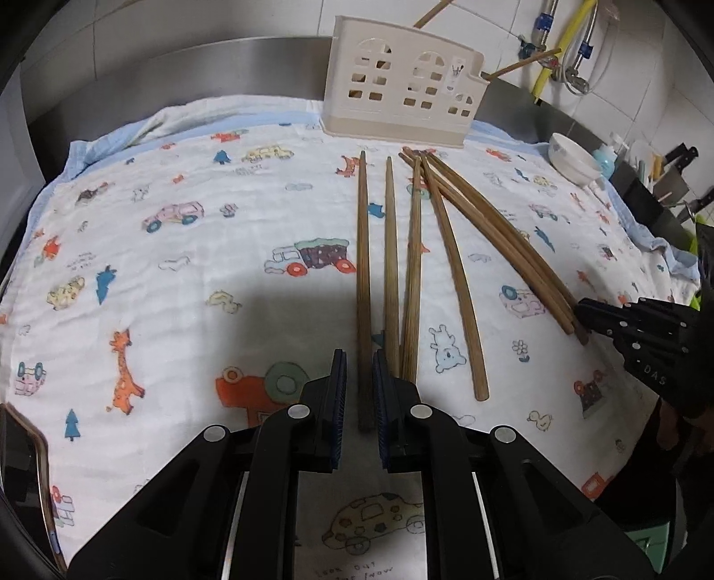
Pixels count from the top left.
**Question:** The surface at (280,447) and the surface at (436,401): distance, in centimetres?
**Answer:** 8.9 centimetres

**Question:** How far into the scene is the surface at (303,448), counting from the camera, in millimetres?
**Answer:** 65 millimetres

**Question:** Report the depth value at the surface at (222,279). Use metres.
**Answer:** 0.144 metres

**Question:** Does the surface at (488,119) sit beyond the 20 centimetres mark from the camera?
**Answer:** yes

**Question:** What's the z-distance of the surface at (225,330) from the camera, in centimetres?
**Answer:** 12.7 centimetres

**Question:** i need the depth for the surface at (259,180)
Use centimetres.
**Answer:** 20.2 centimetres

